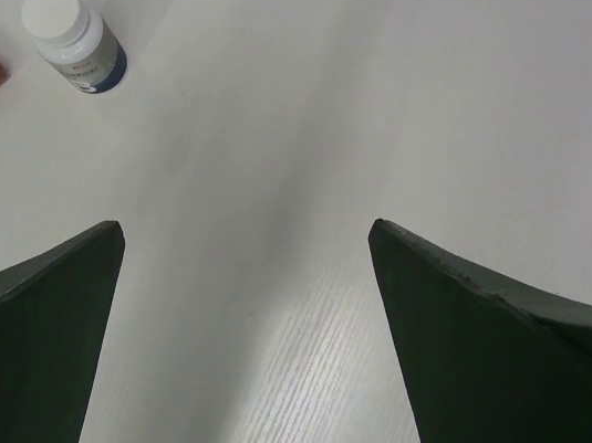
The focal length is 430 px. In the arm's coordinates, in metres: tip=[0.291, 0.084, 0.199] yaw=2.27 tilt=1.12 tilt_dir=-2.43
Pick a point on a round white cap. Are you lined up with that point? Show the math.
Round white cap: at (55, 18)
Spot straight below the gripper: (255, 258)
Error right in the image ≈ -0.124 m
Error up in the image ≈ 0.148 m
Image right, in the arm's axes = (cos(yaw), sin(yaw)) = (cos(2.27), sin(2.27)) = (-0.644, 0.765)
Image up, in the arm's axes = (-sin(yaw), cos(yaw)) = (-0.765, -0.644)
Move = error right × image right + error up × image up = -0.124 × (-0.644, 0.765) + 0.148 × (-0.765, -0.644) = (-0.033, -0.190) m
New position = tip + move = (0.291, 0.084) + (-0.033, -0.190) = (0.258, -0.106) m
Length of the move = √((-0.033)² + (-0.190)²) = 0.193 m
Lined up (within 0.02 m)? 0.193 ≥ 0.02, so no
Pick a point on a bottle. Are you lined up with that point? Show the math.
Bottle: at (74, 40)
Spot straight below the gripper: (255, 258)
Error right in the image ≈ -0.115 m
Error up in the image ≈ 0.138 m
Image right, in the arm's axes = (cos(yaw), sin(yaw)) = (cos(2.27), sin(2.27)) = (-0.644, 0.765)
Image up, in the arm's axes = (-sin(yaw), cos(yaw)) = (-0.765, -0.644)
Move = error right × image right + error up × image up = -0.115 × (-0.644, 0.765) + 0.138 × (-0.765, -0.644) = (-0.032, -0.177) m
New position = tip + move = (0.291, 0.084) + (-0.032, -0.177) = (0.259, -0.093) m
Length of the move = √((-0.032)² + (-0.177)²) = 0.180 m
Lined up (within 0.02 m)? 0.180 ≥ 0.02, so no
